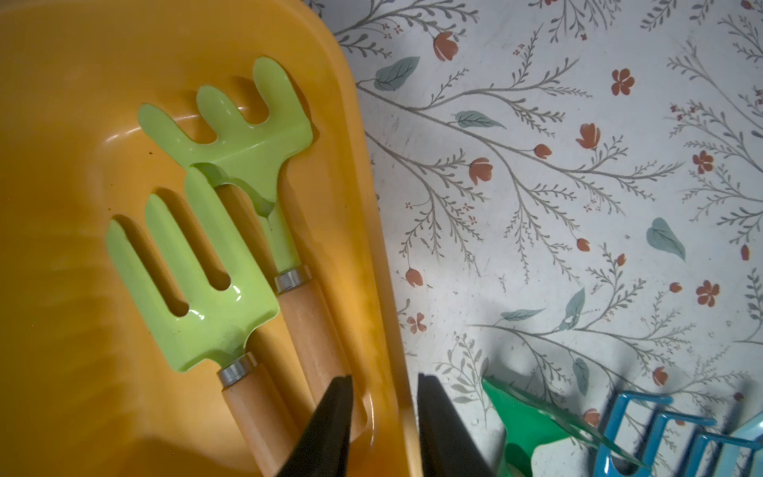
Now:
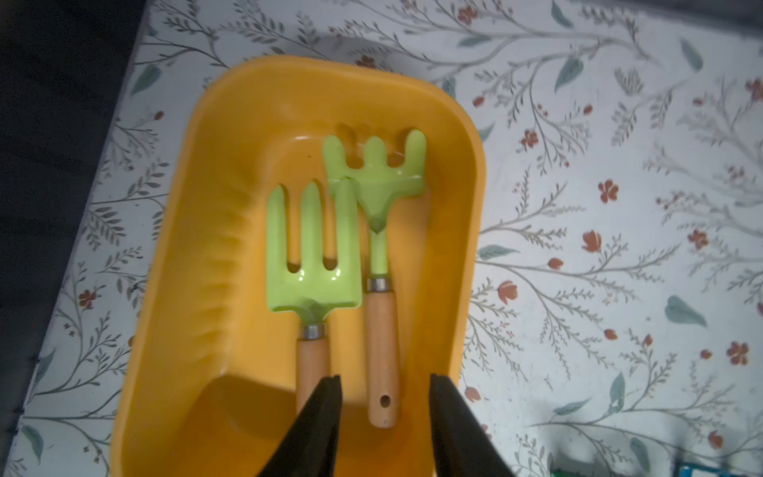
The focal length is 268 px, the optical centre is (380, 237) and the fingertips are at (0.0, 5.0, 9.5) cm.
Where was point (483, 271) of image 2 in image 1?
[458, 140]
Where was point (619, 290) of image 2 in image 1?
[605, 198]
